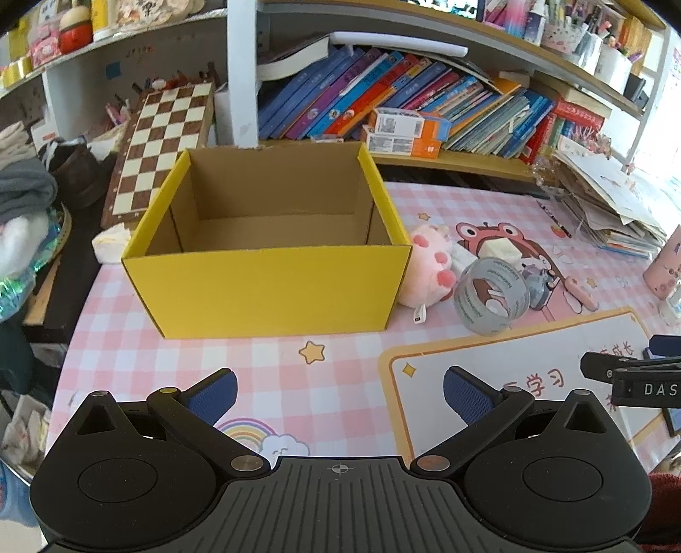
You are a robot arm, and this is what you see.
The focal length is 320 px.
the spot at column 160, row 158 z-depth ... 38.9 centimetres.
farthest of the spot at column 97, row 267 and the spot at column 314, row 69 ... The spot at column 314, row 69.
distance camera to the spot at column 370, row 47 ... 44.1 centimetres.
